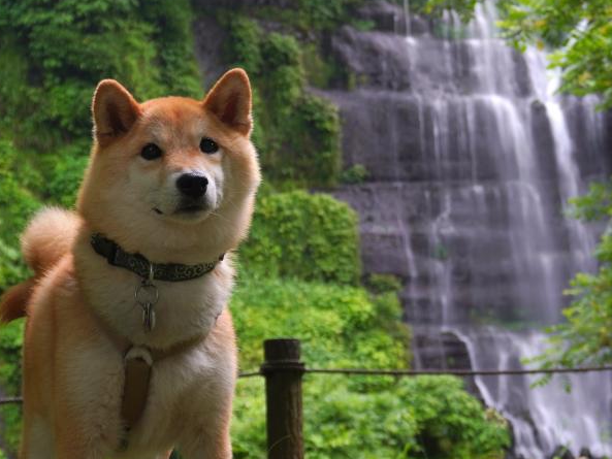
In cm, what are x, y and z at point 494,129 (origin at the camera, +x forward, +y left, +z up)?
(1684, -355, 188)

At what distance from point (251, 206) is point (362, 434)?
20.1 ft

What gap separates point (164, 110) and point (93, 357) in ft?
2.35

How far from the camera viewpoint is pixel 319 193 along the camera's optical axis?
53.1ft

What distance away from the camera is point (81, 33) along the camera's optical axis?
564 inches

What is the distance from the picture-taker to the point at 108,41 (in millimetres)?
14368

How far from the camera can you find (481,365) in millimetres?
14548

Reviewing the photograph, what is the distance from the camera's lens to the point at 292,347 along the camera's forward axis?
14.2 ft

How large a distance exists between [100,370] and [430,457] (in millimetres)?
8950

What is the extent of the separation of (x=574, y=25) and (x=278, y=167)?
10127 millimetres

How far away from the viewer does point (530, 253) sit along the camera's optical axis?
16.3 metres

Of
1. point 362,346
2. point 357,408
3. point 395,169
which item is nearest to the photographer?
point 357,408

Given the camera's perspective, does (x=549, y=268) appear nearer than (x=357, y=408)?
No

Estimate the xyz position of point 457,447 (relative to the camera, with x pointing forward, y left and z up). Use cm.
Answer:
(1080, -183, -263)

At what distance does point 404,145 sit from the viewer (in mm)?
16862

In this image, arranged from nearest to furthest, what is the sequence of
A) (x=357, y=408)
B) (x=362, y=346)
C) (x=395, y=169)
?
(x=357, y=408), (x=362, y=346), (x=395, y=169)

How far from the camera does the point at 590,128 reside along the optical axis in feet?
55.3

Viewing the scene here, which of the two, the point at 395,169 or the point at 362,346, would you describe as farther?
the point at 395,169

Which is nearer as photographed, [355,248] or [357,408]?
[357,408]

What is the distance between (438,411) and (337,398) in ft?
8.39

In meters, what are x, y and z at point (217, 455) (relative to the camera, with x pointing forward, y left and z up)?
(2.53, 0.25, -0.65)

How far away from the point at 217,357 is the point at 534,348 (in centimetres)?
1317

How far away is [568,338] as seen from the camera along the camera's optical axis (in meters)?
7.81
